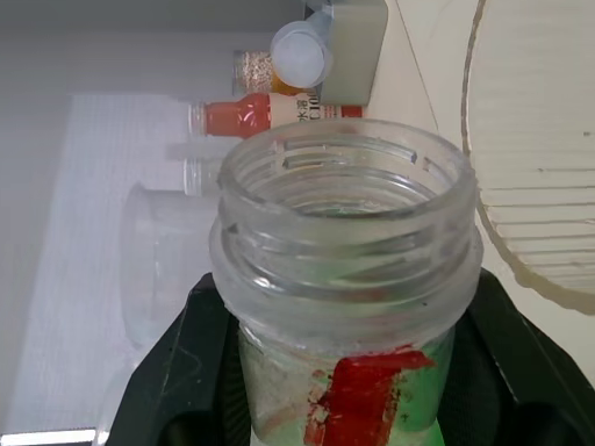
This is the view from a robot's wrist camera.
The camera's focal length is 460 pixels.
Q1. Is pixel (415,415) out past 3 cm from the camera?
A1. yes

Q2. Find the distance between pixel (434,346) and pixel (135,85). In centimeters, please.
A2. roughly 85.6 cm

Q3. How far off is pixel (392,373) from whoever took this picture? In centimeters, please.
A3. roughly 6.1 cm

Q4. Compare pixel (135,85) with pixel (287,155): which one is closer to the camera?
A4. pixel (287,155)

